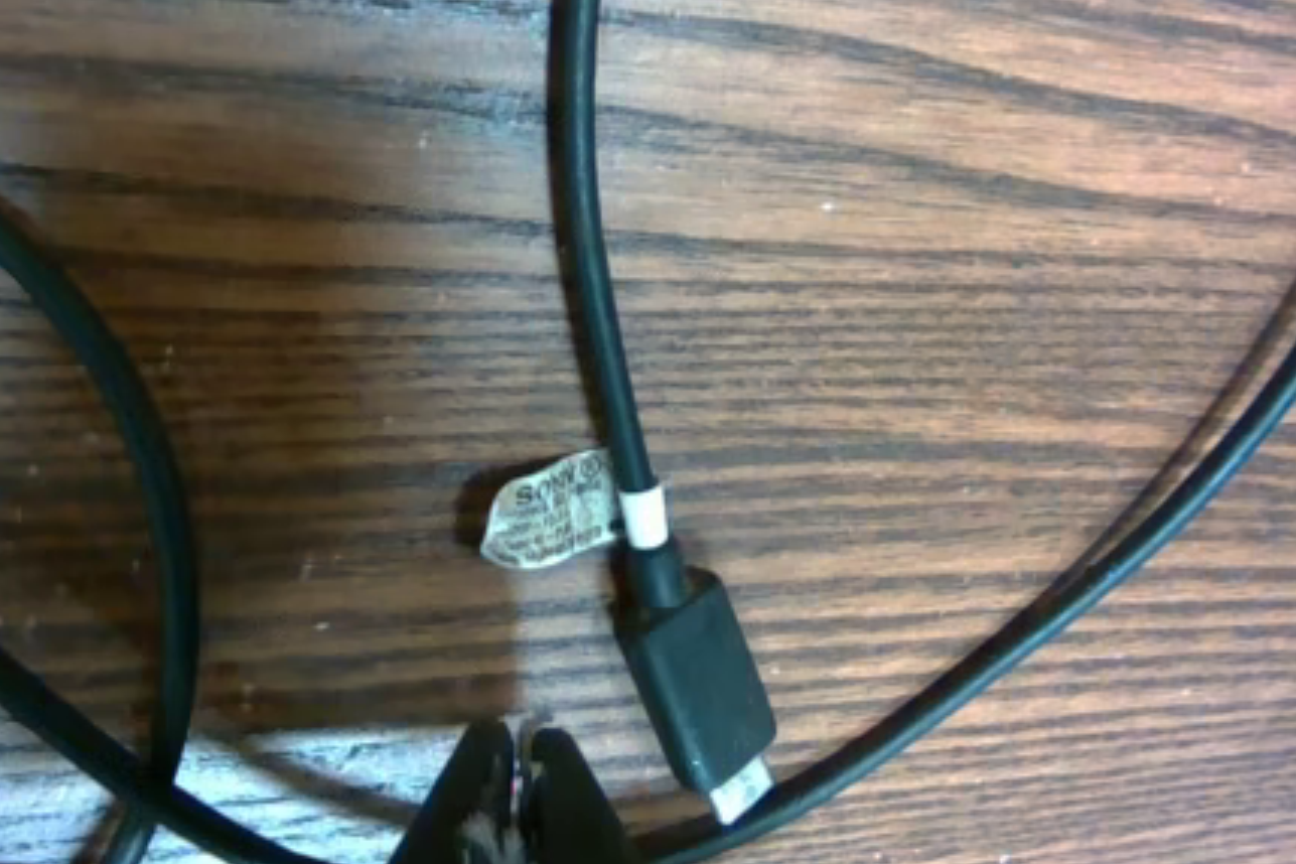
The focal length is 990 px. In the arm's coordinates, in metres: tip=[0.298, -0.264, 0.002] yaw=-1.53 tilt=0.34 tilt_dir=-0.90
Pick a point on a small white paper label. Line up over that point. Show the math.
Small white paper label: at (551, 515)
Spot straight below the gripper: (496, 720)
Error right in the image ≈ 0.004 m
Error up in the image ≈ 0.025 m
Image right, in the arm's axes = (cos(yaw), sin(yaw)) = (cos(-1.53), sin(-1.53)) = (0.041, -0.999)
Image up, in the arm's axes = (-sin(yaw), cos(yaw)) = (0.999, 0.041)
Move = error right * image right + error up * image up = 0.004 * (0.041, -0.999) + 0.025 * (0.999, 0.041) = (0.025, -0.003) m
Target = tip + move = (0.298, -0.264) + (0.025, -0.003) = (0.323, -0.267) m
Distance to move = sqrt(0.025^2 + (-0.003)^2) = 0.025 m
Lined up already (within 0.02 m)? 0.025 >= 0.02, so no
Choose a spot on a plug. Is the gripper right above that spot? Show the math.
Plug: at (681, 635)
Spot straight below the gripper: (496, 720)
Error right in the image ≈ 0.017 m
Error up in the image ≈ 0.011 m
Image right, in the arm's axes = (cos(yaw), sin(yaw)) = (cos(-1.53), sin(-1.53)) = (0.041, -0.999)
Image up, in the arm's axes = (-sin(yaw), cos(yaw)) = (0.999, 0.041)
Move = error right * image right + error up * image up = 0.017 * (0.041, -0.999) + 0.011 * (0.999, 0.041) = (0.012, -0.017) m
Target = tip + move = (0.298, -0.264) + (0.012, -0.017) = (0.310, -0.281) m
Distance to move = sqrt(0.012^2 + (-0.017)^2) = 0.021 m
Lined up (within 0.02 m)? 0.021 >= 0.02, so no
